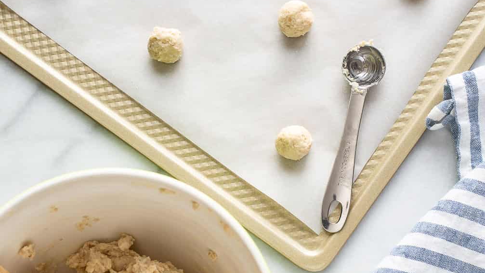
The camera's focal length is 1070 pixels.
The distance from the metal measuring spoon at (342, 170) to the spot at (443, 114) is 7.8 cm.
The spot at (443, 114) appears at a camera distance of 71.7 cm.
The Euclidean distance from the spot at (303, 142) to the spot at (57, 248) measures 17.7 cm.
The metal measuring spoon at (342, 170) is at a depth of 71.5 cm.
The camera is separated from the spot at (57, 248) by 64.7 cm.
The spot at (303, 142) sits 71.1 cm from the camera.
